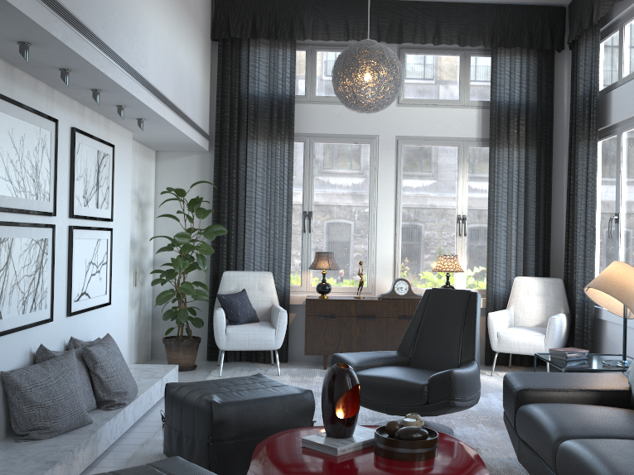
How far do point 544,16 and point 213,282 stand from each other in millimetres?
3832

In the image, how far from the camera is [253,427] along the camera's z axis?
339 cm

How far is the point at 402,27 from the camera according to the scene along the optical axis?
6559mm

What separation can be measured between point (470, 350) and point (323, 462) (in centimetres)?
185

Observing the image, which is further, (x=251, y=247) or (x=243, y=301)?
(x=251, y=247)

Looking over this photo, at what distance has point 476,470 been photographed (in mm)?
2635

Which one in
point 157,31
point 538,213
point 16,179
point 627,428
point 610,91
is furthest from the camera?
point 538,213

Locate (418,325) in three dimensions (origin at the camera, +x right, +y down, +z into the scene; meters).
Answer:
(0.63, 0.55, 4.55)

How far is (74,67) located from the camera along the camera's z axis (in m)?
3.51

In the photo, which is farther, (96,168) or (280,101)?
(280,101)

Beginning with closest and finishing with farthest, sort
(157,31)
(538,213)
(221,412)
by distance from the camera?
(221,412)
(157,31)
(538,213)

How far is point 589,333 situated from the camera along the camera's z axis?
5.82 meters

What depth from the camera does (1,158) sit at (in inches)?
133

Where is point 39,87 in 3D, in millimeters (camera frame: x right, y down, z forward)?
(-1410, -766, 3830)

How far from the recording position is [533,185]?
6.58m

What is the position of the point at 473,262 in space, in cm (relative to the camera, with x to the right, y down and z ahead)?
(145, 23, 673)

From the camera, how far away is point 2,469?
3.03 meters

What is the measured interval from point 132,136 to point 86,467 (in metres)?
2.78

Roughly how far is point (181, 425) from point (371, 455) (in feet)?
3.85

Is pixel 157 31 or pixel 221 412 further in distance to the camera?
pixel 157 31

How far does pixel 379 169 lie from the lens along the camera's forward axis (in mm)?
6728

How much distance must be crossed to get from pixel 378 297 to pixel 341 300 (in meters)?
0.34

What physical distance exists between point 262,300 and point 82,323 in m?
2.11
